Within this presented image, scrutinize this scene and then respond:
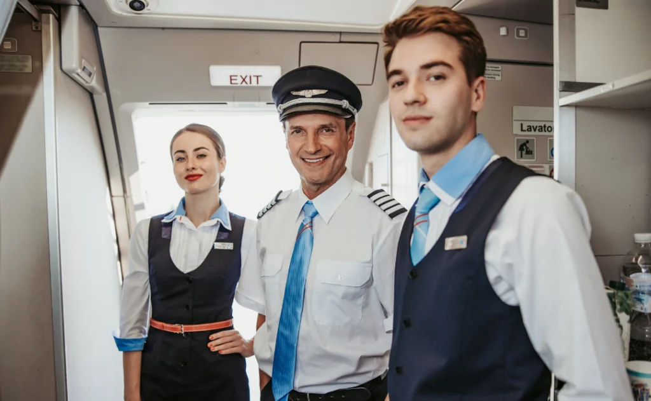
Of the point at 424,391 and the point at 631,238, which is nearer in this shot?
the point at 424,391

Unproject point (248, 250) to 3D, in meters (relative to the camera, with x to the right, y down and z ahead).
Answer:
(-0.35, 0.23, 1.96)

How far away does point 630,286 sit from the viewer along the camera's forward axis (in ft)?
4.15

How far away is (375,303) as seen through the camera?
1.58 metres

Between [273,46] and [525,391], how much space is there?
2337 millimetres

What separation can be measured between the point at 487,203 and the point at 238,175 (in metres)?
2.64

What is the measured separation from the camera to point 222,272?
2.02m

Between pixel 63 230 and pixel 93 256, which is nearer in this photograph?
pixel 63 230

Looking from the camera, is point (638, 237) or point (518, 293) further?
point (638, 237)

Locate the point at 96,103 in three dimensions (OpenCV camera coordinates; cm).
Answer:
(-147, -62, 275)

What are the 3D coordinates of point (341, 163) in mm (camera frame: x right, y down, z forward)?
(62, -149, 1708)

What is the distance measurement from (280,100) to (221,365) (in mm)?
1226

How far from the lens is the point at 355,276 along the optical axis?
154cm

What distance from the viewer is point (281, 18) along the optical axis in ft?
8.20

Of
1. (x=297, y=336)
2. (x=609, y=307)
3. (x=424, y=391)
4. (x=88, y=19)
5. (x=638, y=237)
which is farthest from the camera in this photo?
(x=88, y=19)

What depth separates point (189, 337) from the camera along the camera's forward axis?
6.43 ft

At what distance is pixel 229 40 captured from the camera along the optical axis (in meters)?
2.64

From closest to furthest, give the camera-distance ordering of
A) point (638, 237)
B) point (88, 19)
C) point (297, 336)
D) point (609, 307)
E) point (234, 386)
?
point (609, 307)
point (638, 237)
point (297, 336)
point (234, 386)
point (88, 19)

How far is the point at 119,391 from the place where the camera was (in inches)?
114

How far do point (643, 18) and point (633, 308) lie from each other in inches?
35.8

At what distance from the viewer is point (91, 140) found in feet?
8.77

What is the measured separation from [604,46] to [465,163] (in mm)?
689

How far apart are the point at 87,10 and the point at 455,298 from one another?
2409 millimetres
